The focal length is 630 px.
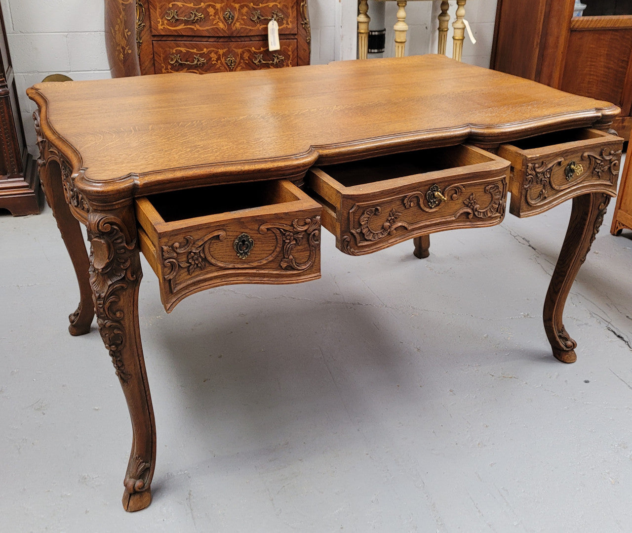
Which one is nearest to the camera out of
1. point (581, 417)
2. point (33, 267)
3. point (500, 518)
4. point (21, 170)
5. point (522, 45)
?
point (500, 518)

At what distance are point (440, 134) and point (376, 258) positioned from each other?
0.99 meters

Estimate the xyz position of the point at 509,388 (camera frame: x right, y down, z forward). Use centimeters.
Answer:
(49, 31, 160)

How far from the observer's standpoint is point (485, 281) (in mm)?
2098

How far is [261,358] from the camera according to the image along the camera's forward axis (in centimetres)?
170

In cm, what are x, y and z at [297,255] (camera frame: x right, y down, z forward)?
(-3, -2, 110)

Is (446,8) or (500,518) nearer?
(500,518)

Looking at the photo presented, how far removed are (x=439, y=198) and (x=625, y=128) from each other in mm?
2586

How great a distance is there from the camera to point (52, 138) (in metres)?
1.27

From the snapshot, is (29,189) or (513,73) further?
(513,73)

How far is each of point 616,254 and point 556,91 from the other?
3.09 feet

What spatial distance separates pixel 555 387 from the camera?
160 cm

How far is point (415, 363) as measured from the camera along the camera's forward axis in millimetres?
1690

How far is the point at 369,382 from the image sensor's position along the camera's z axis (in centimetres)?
162

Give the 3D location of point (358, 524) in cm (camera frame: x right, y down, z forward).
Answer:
(8, 50, 121)

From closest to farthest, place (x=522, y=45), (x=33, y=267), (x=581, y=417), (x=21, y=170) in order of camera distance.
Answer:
(x=581, y=417), (x=33, y=267), (x=21, y=170), (x=522, y=45)

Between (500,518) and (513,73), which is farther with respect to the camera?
(513,73)

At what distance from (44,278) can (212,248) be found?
4.24 ft

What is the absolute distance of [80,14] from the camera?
9.37 ft

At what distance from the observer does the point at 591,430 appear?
4.76 feet

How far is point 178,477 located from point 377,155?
0.79 m

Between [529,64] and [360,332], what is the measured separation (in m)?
2.12

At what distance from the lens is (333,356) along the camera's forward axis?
172 cm
